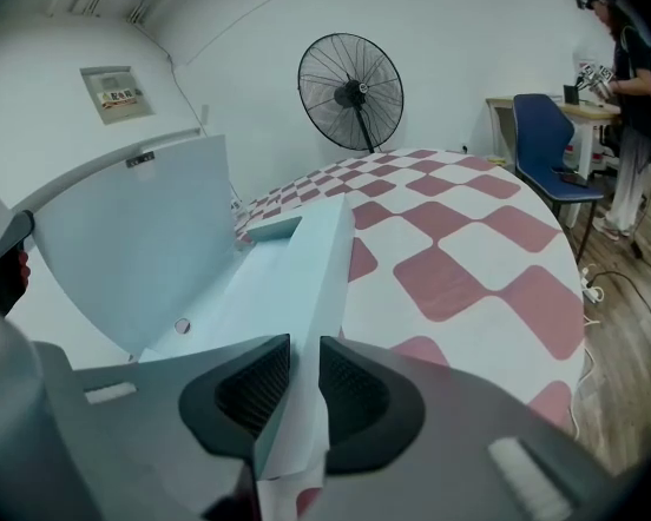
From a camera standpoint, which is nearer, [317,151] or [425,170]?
[425,170]

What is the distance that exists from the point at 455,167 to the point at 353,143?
1027 mm

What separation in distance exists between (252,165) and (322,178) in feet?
3.942

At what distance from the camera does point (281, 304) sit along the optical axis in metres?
0.144

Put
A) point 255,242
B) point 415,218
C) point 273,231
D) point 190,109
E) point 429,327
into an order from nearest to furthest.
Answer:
1. point 429,327
2. point 415,218
3. point 273,231
4. point 255,242
5. point 190,109

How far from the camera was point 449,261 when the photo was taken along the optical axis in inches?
6.88

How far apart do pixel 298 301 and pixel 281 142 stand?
5.209 ft

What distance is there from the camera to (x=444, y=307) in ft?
0.476

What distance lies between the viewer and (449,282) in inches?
6.24

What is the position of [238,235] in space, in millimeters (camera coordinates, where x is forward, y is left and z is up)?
(519, 273, 79)

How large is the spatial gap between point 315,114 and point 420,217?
1.155m

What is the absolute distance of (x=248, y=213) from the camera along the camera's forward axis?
0.627m

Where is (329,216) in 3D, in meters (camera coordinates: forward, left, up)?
(0.222, -0.006, 0.056)

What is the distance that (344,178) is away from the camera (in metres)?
0.506

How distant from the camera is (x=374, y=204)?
32.2cm

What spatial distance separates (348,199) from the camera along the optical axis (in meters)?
0.385

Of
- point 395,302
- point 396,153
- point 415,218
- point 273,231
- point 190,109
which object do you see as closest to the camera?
point 395,302

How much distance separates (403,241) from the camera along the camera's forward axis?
0.738 ft

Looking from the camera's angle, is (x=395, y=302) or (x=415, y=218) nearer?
(x=395, y=302)

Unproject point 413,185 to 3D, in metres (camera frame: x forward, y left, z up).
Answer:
(0.319, -0.174, 0.143)

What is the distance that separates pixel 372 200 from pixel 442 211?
0.138 meters

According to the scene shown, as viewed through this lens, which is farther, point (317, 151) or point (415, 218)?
point (317, 151)

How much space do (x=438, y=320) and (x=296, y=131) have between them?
1.592 metres
